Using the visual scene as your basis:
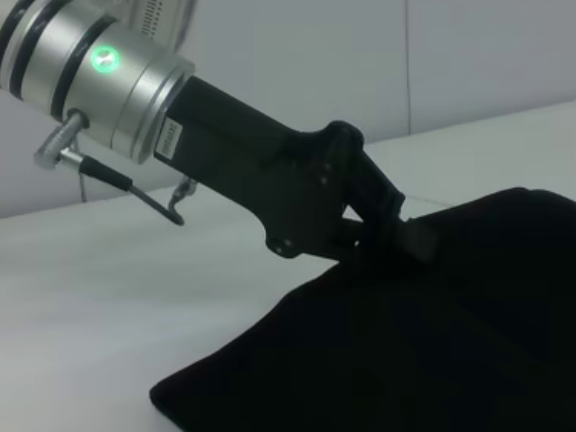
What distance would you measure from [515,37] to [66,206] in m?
0.59

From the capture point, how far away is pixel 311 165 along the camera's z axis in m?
0.44

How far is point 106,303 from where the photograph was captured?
1.831ft

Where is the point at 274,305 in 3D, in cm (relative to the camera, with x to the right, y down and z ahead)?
(-0.8, 5.1, 53.7)

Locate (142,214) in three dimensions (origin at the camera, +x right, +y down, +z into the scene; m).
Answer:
(-0.121, -0.001, 0.768)

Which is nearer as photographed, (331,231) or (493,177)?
(331,231)

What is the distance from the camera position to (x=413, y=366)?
43.1 cm

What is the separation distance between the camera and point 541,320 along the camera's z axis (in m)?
0.48

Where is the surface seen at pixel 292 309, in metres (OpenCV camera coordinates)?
(0.002, 0.050, 0.498)

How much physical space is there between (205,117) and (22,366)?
15.8 cm

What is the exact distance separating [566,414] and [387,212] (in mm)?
136

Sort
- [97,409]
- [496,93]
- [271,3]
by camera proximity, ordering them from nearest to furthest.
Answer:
[97,409]
[271,3]
[496,93]

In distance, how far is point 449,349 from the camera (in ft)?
1.46

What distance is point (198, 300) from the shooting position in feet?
1.82

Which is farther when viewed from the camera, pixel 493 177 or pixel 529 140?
pixel 529 140

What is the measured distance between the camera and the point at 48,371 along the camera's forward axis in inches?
18.32

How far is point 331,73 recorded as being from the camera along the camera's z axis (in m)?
0.98

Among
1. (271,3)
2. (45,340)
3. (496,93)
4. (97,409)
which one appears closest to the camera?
(97,409)

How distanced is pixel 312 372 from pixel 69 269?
10.08 inches

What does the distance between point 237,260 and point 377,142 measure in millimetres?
433

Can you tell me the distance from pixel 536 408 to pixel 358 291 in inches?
5.61

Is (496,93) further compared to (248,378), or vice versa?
(496,93)

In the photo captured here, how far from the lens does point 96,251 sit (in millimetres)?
672
